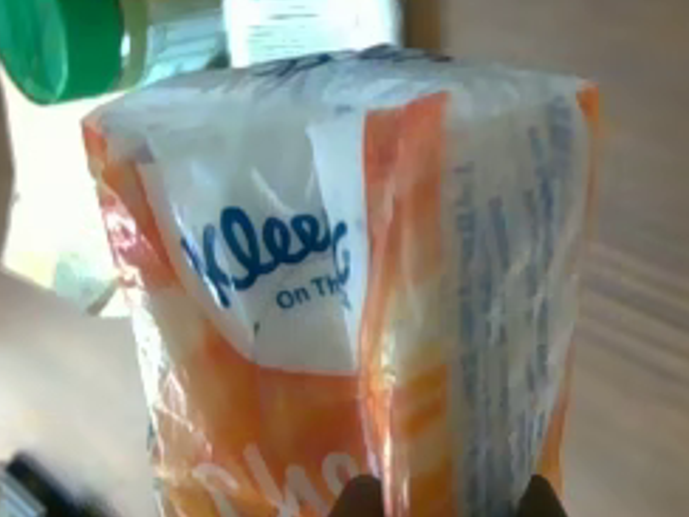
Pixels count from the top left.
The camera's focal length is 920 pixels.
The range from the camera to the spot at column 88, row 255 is 553 mm.
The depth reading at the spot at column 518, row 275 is 79 mm.
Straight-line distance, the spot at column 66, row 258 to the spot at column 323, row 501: 489 mm.
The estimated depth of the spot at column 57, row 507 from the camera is 766 mm.
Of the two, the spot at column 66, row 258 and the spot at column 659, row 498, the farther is the spot at column 66, row 258.
